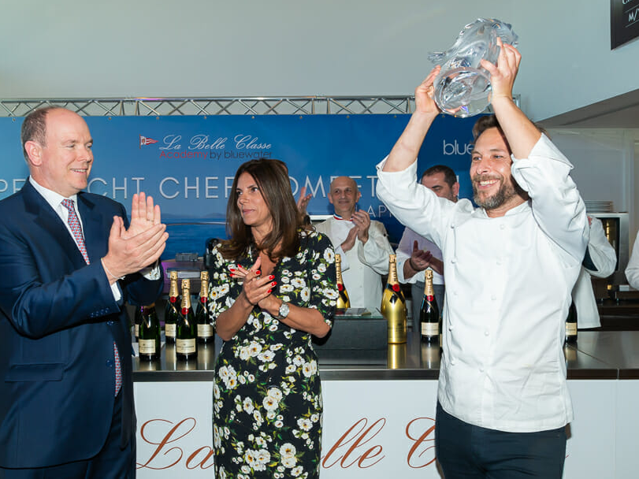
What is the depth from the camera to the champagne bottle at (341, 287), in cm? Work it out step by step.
Edges: (340, 254), (342, 313)
Physical size across the line of sight ≈ 28.8 cm
Apparent size = √((342 - 340)² + (313 - 254)²) = 59 px
Focal length ≈ 560 px
Depth = focal length · physical size / apparent size = 560 · 28.8 / 59 = 273.4 cm
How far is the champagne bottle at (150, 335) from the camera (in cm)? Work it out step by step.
Edges: (149, 305), (148, 360)
Physical size across the line of sight ≈ 23.2 cm
Apparent size = √((149 - 148)² + (360 - 305)²) = 55 px
Depth = focal length · physical size / apparent size = 560 · 23.2 / 55 = 236.2 cm
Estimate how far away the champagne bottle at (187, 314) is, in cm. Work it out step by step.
Edges: (186, 279), (186, 360)
Physical size across the line of sight ≈ 32.2 cm
Apparent size = 360 - 279 = 81 px
Depth = focal length · physical size / apparent size = 560 · 32.2 / 81 = 222.6 cm
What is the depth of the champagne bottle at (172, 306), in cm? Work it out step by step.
Edges: (176, 271), (168, 342)
Physical size across the line of sight ≈ 30.4 cm
Apparent size = √((176 - 168)² + (342 - 271)²) = 71 px
Depth = focal length · physical size / apparent size = 560 · 30.4 / 71 = 239.8 cm
